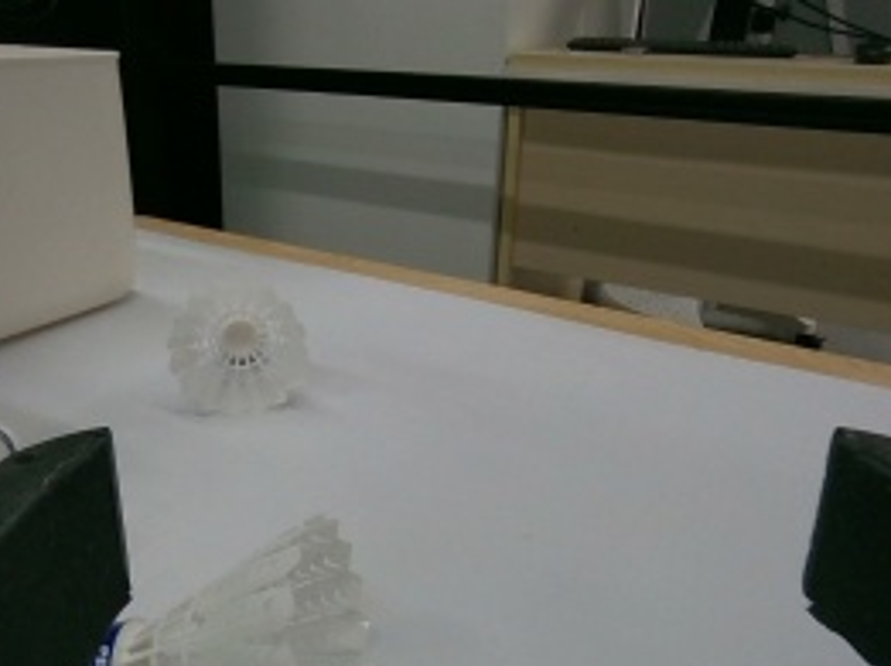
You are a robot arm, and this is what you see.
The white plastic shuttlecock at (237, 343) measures 6 cm across.
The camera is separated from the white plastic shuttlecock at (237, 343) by 34 cm.
